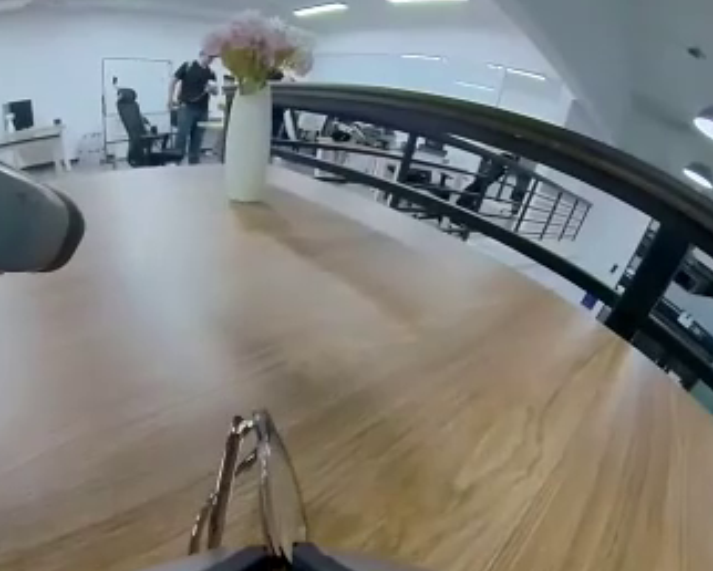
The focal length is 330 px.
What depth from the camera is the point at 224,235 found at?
16.39 inches

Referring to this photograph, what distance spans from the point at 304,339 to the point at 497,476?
0.536 feet

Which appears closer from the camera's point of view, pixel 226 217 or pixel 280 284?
pixel 280 284

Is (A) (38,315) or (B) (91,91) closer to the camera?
(A) (38,315)

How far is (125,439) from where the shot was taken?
13.2 centimetres

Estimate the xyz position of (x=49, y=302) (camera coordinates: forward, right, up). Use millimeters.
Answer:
(217, -259, 2)

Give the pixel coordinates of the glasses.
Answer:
(273, 481)

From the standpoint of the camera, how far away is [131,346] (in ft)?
0.643

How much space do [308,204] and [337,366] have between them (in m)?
0.461

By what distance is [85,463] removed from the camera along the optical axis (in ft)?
0.368

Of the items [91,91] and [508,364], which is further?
[91,91]

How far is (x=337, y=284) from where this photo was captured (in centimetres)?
35.4

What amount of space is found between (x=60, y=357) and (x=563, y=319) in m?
0.563

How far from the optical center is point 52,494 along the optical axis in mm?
92

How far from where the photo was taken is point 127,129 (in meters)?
3.026

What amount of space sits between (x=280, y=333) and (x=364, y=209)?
48.6 cm

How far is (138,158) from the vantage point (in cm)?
316.0

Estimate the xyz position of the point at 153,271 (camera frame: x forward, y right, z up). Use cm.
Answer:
(29.8, -19.7, 2.3)
